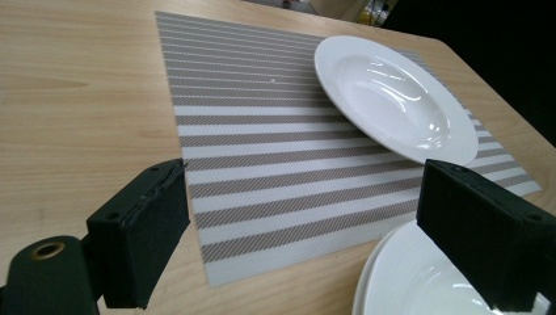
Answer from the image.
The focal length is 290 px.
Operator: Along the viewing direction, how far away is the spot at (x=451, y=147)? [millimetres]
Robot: 309 millimetres
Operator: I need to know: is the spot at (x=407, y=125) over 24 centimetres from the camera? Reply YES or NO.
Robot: YES
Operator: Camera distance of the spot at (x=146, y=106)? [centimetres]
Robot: 23 centimetres
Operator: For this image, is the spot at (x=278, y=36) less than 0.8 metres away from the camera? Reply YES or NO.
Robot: YES
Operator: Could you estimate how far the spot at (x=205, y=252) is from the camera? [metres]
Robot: 0.18 metres
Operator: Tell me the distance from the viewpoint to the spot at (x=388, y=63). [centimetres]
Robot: 38 centimetres
